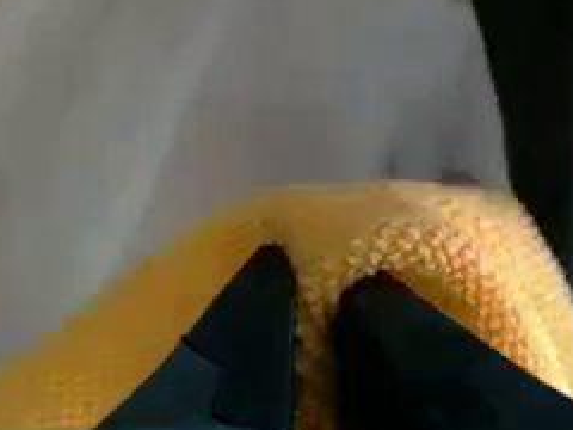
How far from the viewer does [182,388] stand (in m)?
0.067

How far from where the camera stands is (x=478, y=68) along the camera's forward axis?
0.236 m

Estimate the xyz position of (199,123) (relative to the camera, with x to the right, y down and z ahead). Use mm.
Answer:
(-23, -24, 201)

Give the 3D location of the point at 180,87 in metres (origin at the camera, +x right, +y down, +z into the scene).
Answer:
(-0.029, -0.034, 0.203)

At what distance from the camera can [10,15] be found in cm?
19.7

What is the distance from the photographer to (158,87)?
0.201 metres

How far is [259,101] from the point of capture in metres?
0.209

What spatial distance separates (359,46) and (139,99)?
69 mm

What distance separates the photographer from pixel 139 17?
20.9 cm

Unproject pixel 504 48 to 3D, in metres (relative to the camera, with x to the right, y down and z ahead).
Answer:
(0.048, -0.037, 0.171)

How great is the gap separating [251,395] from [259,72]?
15.6cm

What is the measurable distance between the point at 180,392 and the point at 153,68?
0.494 ft

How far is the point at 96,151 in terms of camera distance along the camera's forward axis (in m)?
0.189

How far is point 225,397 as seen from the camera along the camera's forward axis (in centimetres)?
6.6

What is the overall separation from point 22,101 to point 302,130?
0.074 m

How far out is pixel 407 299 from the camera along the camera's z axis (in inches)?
3.50

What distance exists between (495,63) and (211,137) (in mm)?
73

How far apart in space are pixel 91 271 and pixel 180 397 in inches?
4.63
